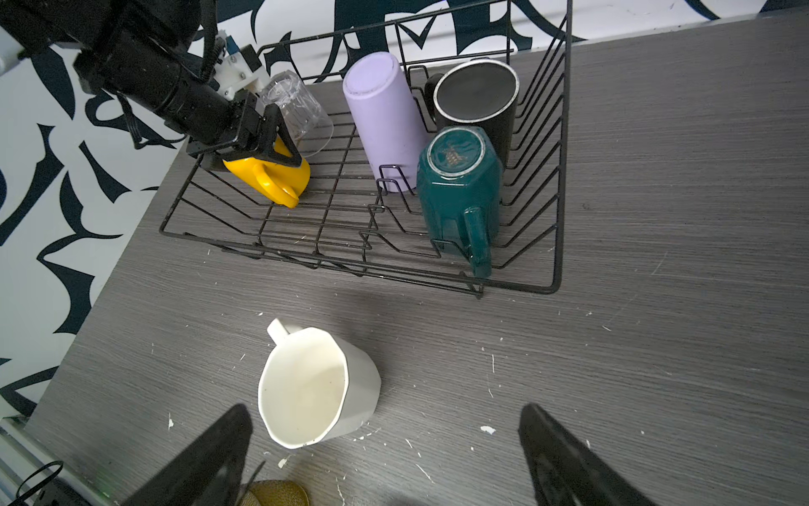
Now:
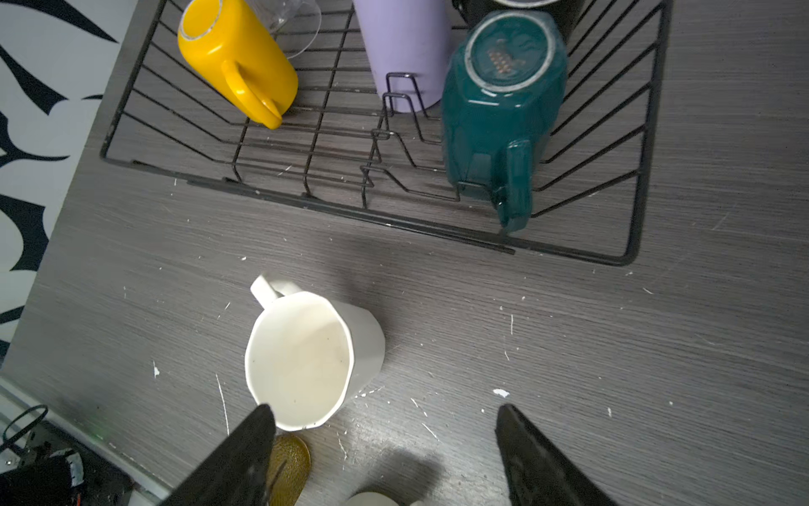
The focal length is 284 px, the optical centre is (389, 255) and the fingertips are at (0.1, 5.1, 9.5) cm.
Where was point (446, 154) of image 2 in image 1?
[426, 221]
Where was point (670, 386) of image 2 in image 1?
[639, 415]
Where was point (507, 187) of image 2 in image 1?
[470, 242]
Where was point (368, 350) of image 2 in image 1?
[363, 381]
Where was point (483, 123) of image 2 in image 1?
[444, 197]
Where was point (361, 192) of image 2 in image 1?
[362, 254]
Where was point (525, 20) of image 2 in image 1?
[465, 131]
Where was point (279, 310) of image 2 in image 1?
[290, 344]
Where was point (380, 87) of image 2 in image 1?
[376, 174]
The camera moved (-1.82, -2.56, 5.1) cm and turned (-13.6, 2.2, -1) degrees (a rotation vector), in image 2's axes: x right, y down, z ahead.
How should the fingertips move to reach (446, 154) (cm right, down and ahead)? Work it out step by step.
Match in image 1: (426, 221)
Lens distortion: small
With the camera's turn undone = (426, 221) rotated by (13.6, -2.2, 1) degrees = (418, 150)
Disparity in x = 418 - 446 = -28 px
Pixels from centre = 418 - 389 = 29 px
Depth = (focal length * move right - pixels from centre * move ahead) / disparity = (284 * (-1.82) - 29 * 5.1) / (-28) = (-516.88 - 147.9) / (-28) = -664.78 / (-28) = 23.7 cm
Right of the camera ≈ 4.8 cm
Down from the camera ≈ -7.9 cm
Offset = (right, down, depth) - fingertips = (4.8, -7.9, 23.7) - (0.1, 5.1, 9.5) = (4.7, -13.0, 14.2) cm
Would closing now pinch that exact spot? no
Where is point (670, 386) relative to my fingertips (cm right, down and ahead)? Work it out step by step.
Match in image 1: (639, 415)
Lens distortion: small
With the camera's turn undone = (639, 415) rotated by (13.6, -2.2, 1) degrees = (596, 336)
Disparity in x = 596 - 670 = -74 px
Pixels from centre = 596 - 389 = 207 px
Depth = (focal length * move right - pixels from centre * move ahead) / disparity = (284 * (-1.82) - 207 * 5.1) / (-74) = (-516.88 - 1055.7) / (-74) = -1572.58 / (-74) = 21.3 cm
Right of the camera ≈ 21.2 cm
Down from the camera ≈ 9.2 cm
Offset = (right, down, depth) - fingertips = (21.2, 9.2, 21.3) - (0.1, 5.1, 9.5) = (21.1, 4.1, 11.8) cm
Would closing now pinch that exact spot? no
